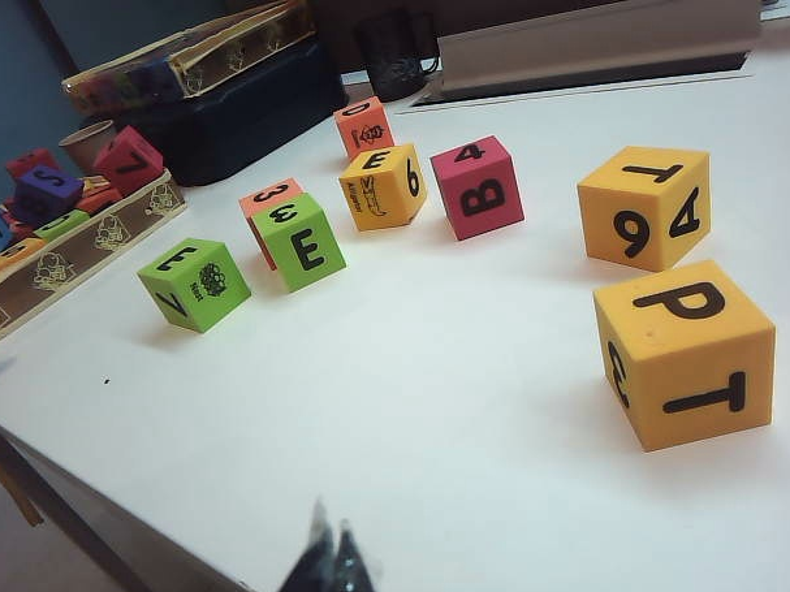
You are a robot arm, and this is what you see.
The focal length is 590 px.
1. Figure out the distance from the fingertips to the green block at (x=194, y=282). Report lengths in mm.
The gap is 366mm.
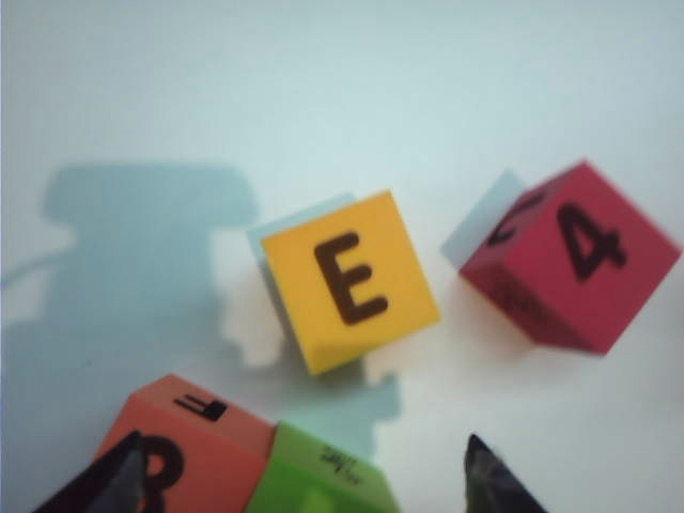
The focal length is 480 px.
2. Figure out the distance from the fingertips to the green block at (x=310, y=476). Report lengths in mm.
The gap is 74mm.
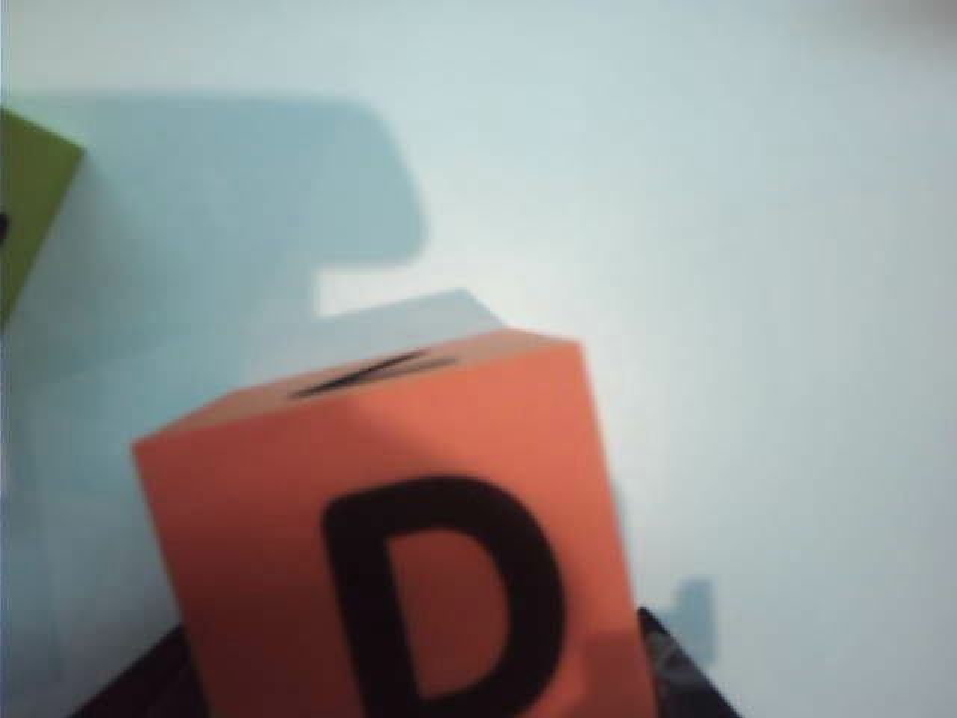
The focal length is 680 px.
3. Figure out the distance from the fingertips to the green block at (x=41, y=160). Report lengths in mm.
The gap is 91mm.
